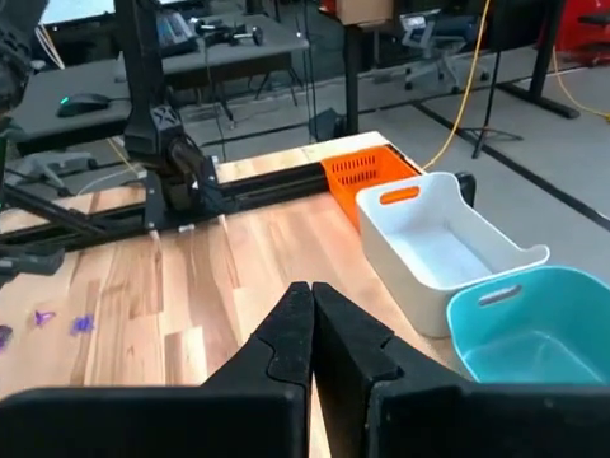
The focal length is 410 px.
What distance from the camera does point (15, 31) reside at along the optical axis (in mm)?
375

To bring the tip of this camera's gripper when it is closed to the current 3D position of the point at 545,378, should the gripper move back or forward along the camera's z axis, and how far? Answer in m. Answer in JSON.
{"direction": "forward", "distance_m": 0.284}

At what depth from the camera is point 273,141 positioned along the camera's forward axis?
9.372 feet

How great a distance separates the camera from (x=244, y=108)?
11.218 ft

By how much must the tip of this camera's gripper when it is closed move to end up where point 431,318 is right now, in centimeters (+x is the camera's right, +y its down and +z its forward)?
(12.3, 7.1, 30.9)

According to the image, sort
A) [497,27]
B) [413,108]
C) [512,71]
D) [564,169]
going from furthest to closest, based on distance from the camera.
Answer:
[512,71], [413,108], [497,27], [564,169]

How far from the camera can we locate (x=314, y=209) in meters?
0.657

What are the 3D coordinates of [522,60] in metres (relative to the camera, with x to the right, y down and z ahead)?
(1.859, -1.442, 3.630)

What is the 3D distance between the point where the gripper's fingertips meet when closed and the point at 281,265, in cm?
44.5

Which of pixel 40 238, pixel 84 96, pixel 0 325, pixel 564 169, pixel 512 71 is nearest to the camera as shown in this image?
pixel 0 325

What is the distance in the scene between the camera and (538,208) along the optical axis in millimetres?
2047

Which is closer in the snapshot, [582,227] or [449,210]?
[449,210]

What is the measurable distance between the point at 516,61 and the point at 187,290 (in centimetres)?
395.3

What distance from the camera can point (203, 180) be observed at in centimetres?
67.7

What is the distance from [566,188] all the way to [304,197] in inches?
77.93

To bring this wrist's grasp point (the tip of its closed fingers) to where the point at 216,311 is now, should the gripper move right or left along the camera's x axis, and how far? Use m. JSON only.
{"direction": "left", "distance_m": 0.110}

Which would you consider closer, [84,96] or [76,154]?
[84,96]

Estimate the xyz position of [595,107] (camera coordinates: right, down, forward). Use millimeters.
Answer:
(1960, -822, 2904)

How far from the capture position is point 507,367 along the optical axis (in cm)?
40.5

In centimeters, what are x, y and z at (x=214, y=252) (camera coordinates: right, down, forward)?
(-13.2, 3.4, 58.7)

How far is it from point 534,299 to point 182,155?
1.541ft

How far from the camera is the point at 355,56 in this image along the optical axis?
2.480 meters

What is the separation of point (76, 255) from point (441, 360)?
528mm

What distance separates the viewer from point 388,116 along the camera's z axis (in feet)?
10.158

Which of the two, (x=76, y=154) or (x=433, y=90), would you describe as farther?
(x=433, y=90)

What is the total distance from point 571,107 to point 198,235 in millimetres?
3135

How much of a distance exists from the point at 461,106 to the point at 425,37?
0.637 metres
